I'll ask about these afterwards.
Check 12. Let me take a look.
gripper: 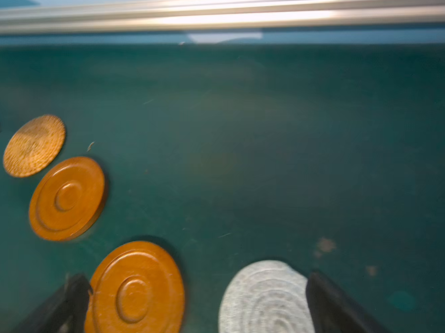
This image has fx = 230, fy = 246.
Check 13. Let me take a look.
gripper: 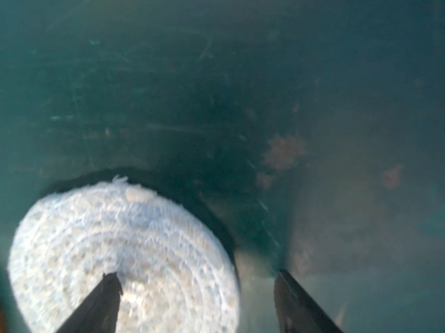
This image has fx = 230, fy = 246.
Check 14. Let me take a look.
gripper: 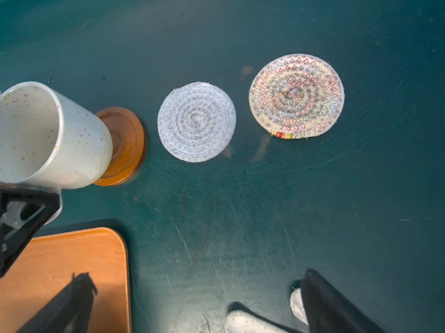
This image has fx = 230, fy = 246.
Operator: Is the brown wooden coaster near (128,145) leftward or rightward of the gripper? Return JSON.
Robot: {"value": "left"}
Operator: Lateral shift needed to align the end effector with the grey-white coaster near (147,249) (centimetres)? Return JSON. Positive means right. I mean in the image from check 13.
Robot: {"right_cm": -1.8}
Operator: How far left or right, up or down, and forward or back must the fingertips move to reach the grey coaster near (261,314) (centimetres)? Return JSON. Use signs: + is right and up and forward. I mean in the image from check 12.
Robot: {"right_cm": 6.6, "up_cm": -13.0, "forward_cm": 6.3}
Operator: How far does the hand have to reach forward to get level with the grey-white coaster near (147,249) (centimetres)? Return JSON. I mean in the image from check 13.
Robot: {"value_cm": 0.8}
